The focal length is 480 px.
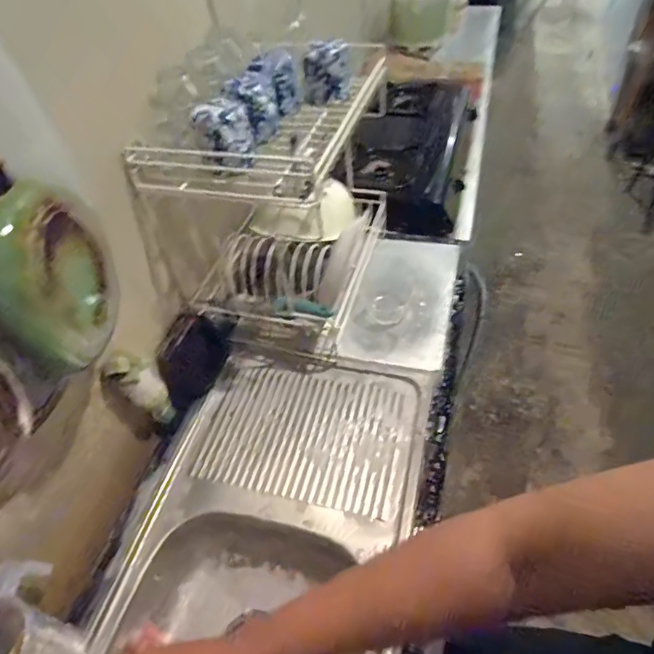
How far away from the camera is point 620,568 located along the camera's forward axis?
334mm

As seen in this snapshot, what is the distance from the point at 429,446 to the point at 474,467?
1053mm

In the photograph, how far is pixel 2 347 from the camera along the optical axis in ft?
1.410

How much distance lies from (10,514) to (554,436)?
1692 millimetres

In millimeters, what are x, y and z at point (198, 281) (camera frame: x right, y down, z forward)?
(-251, -89, 939)

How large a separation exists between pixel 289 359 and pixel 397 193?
580 mm

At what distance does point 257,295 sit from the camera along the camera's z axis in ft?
3.161

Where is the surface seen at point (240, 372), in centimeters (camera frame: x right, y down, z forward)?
(-16.9, 8.8, 93.1)

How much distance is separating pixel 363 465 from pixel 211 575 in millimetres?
313

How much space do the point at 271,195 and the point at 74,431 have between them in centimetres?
44.5

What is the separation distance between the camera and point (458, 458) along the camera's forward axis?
1750 millimetres

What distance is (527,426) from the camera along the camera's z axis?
1.764m

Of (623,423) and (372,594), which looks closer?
(372,594)

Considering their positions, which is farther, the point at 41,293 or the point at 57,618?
the point at 57,618

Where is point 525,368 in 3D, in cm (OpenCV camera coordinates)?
(77.9, 16.2, 188.4)

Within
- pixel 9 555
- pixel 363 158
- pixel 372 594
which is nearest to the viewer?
pixel 372 594

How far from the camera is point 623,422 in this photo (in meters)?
1.746

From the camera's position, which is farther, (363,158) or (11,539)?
(363,158)

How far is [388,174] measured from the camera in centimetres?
134.0

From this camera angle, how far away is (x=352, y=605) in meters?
0.440

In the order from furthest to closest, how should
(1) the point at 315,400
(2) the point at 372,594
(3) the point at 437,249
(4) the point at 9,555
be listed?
(3) the point at 437,249 > (1) the point at 315,400 > (4) the point at 9,555 > (2) the point at 372,594

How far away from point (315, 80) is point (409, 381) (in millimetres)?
558

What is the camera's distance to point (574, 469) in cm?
156.8
